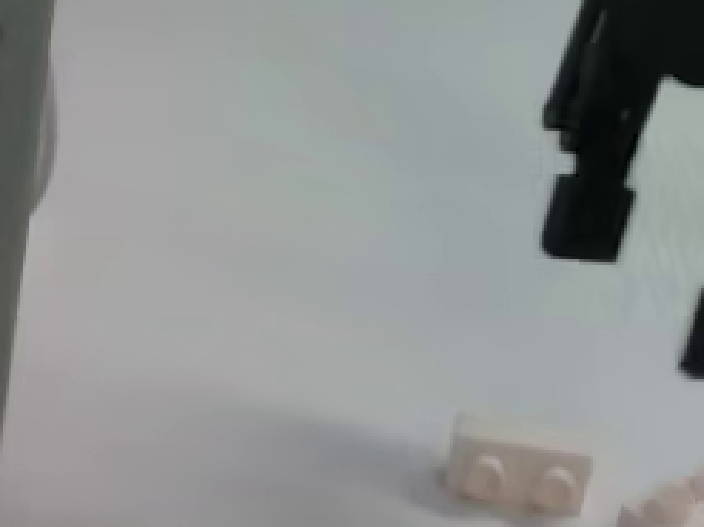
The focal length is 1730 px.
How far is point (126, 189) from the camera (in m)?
0.49
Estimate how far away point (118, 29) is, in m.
0.58
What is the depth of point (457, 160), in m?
0.54
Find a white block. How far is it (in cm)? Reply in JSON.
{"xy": [511, 465], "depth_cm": 38.3}
